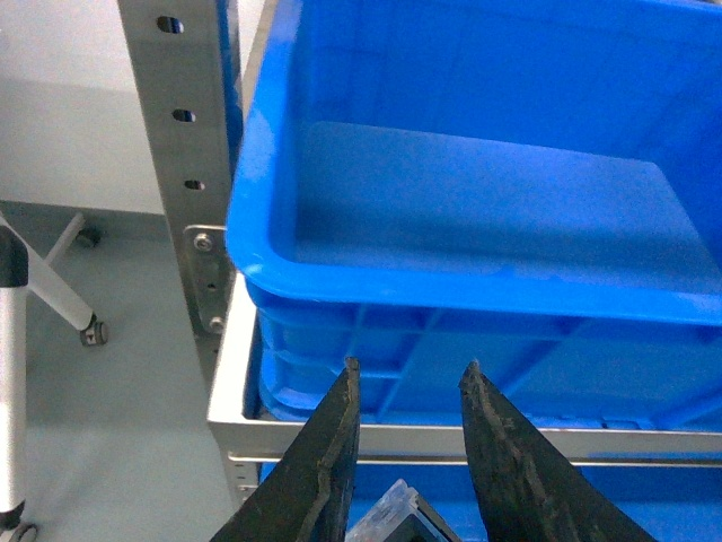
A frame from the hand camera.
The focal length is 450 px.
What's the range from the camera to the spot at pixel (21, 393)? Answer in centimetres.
78.9
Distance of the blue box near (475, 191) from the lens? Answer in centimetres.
43.9
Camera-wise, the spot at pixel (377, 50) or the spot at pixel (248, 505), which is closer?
spot at pixel (248, 505)
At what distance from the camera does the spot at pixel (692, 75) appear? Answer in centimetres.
41.5
